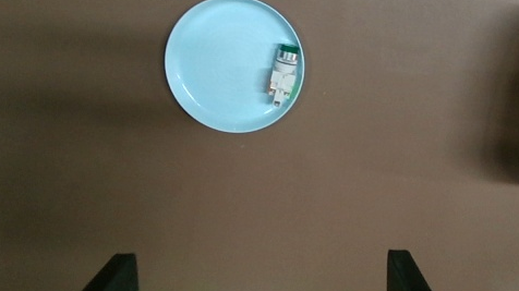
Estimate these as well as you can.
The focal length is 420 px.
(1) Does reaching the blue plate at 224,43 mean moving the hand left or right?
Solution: left
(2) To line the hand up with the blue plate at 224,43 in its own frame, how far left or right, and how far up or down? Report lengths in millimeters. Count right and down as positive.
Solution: -80, -105
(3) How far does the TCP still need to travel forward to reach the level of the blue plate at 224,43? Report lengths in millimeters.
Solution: 411
